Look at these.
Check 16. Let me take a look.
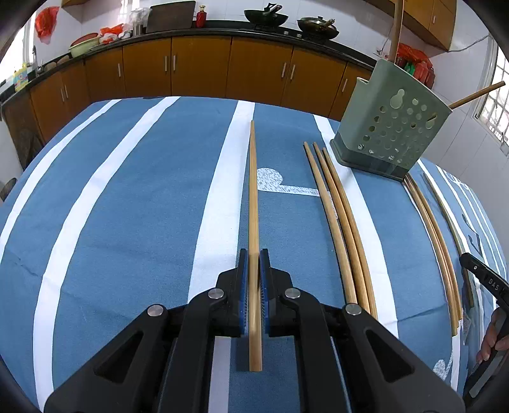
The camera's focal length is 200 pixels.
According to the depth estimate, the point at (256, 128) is 0.244 m from the camera.
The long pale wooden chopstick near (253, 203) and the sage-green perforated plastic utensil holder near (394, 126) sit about 0.189 m from each other.
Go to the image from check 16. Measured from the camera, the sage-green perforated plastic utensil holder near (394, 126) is 0.172 m away.
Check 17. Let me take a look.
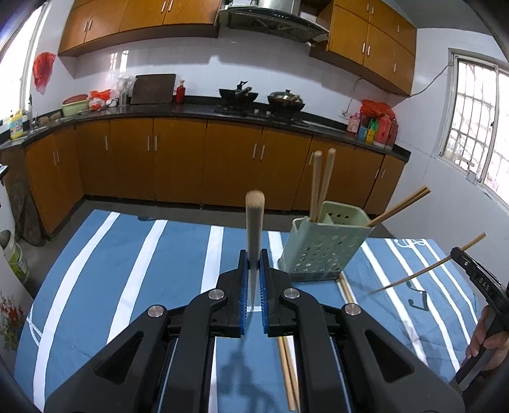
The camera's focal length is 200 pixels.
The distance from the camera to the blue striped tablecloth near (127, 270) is 0.284 m.
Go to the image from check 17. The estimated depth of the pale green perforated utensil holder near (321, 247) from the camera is 0.298 m.
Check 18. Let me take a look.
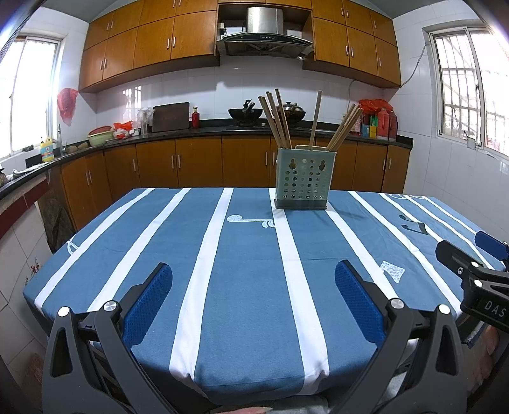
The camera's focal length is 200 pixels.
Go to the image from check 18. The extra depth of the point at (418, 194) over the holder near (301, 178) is 1.075 m.
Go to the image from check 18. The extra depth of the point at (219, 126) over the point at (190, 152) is 0.399 m.
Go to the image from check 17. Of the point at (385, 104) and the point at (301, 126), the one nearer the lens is the point at (301, 126).
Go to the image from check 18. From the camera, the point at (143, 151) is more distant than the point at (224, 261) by 1.128 m.
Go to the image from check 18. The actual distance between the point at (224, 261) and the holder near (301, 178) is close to 0.255 m.
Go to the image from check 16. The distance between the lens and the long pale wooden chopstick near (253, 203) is 0.155 m.
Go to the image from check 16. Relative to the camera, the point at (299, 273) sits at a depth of 0.129 m.
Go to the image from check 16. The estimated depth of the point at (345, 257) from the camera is 0.138 m.
